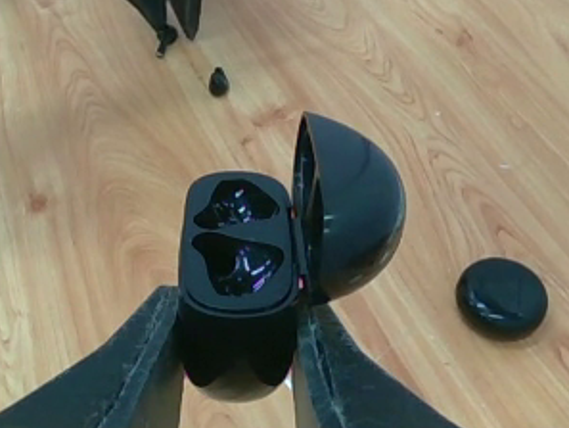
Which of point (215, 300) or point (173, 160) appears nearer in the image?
point (215, 300)

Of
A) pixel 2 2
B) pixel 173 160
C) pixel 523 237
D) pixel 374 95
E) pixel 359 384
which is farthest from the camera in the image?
pixel 2 2

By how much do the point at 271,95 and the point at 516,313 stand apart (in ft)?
0.79

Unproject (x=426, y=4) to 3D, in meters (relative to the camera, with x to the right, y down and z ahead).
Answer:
(0.119, -0.176, 0.626)

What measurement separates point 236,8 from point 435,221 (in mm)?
266

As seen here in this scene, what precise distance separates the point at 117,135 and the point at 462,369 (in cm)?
27.1

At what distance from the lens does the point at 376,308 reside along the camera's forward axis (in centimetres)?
41.9

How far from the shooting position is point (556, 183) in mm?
491

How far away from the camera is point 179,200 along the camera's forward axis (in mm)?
468

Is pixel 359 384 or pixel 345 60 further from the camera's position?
pixel 345 60

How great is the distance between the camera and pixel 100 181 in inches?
18.72

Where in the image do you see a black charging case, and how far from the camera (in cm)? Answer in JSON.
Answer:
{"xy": [236, 258], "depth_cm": 13.1}

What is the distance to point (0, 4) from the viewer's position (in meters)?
0.61

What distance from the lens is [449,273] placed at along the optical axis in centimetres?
43.7

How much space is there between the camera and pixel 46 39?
57.6 centimetres

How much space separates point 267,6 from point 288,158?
0.590ft

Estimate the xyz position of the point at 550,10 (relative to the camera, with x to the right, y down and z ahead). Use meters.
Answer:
(0.224, -0.171, 0.628)

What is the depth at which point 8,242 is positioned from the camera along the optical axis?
1.442 ft
